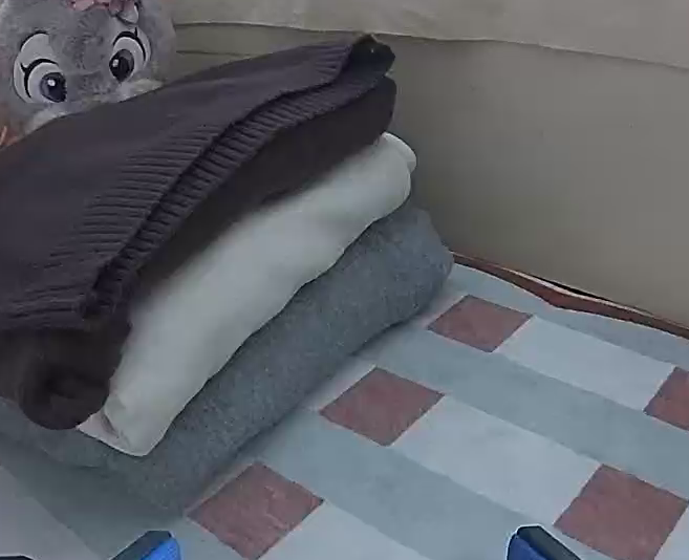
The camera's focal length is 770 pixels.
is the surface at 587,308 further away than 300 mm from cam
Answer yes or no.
yes
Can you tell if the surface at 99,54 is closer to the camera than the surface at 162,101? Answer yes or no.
no
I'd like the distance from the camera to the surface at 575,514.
about 425 mm
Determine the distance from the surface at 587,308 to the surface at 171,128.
about 347 mm
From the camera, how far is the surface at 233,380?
about 514 mm
